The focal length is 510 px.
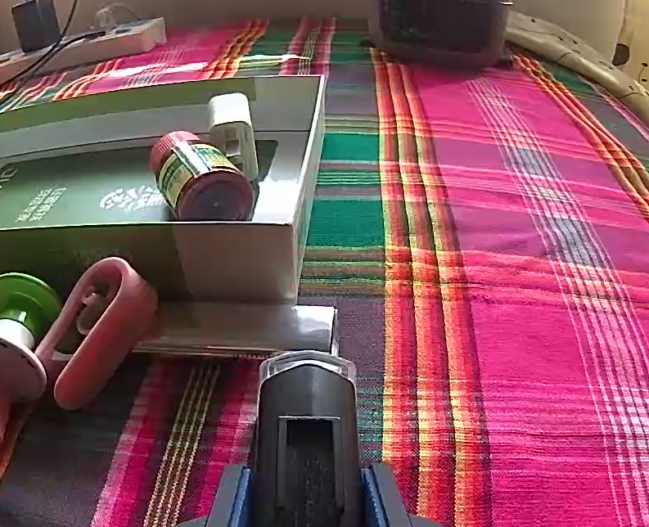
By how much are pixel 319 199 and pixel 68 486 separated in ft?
0.524

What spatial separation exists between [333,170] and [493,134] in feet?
0.372

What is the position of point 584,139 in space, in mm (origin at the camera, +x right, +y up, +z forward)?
(175, 90, 304)

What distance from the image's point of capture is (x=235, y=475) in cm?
10.3

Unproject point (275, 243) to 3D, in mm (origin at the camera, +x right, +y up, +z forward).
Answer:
(-15, 6, 155)

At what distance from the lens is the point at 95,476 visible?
0.123m

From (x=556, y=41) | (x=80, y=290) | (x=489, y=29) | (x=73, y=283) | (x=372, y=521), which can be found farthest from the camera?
(x=556, y=41)

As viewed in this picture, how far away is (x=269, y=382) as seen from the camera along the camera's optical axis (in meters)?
0.126

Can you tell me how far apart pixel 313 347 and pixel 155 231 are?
0.203 feet

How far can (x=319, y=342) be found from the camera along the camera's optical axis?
15.1 centimetres

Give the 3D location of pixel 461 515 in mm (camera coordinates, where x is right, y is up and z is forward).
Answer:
(36, -63, 115)

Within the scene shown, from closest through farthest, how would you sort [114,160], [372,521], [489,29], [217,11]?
[372,521] → [114,160] → [489,29] → [217,11]

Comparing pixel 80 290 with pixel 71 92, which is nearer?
pixel 80 290

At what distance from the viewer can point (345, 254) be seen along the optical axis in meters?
0.198

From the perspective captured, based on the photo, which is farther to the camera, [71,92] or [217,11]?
[217,11]

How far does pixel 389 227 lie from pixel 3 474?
173mm

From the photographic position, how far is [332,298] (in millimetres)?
178

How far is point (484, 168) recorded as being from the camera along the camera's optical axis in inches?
10.22

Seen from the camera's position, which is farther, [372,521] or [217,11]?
[217,11]

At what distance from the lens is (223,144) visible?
22.2cm

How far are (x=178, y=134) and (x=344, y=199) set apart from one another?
3.20 inches

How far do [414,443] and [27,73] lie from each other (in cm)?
58.0

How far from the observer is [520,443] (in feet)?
0.427
